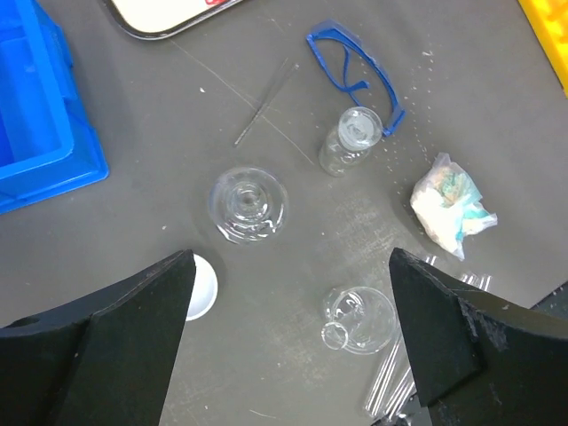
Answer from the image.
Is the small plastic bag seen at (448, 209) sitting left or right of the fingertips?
Right
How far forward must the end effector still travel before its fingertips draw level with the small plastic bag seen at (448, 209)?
6.0 inches
